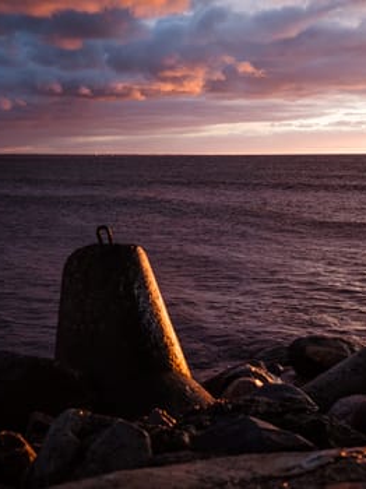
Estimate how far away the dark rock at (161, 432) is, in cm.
338.5
